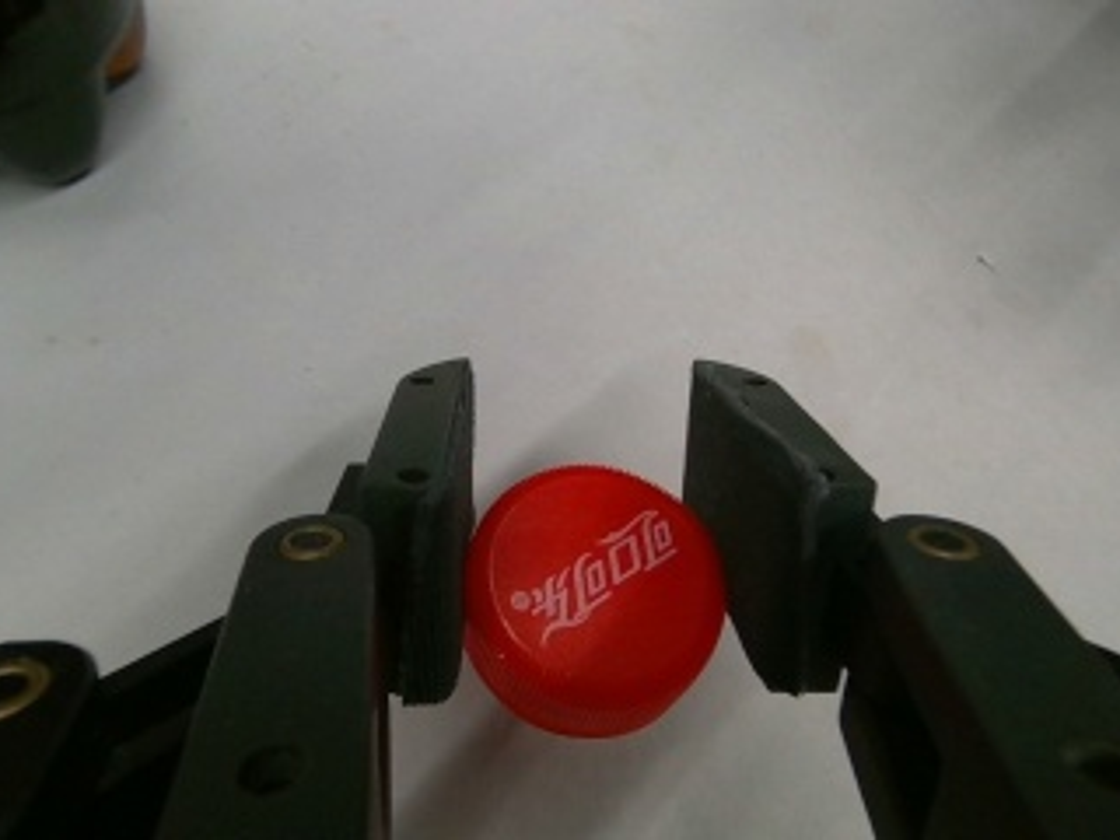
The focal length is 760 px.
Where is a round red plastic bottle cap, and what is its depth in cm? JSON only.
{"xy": [593, 596], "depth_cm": 8.6}
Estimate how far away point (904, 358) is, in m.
0.145
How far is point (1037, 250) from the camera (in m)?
0.161
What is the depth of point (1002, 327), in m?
0.152
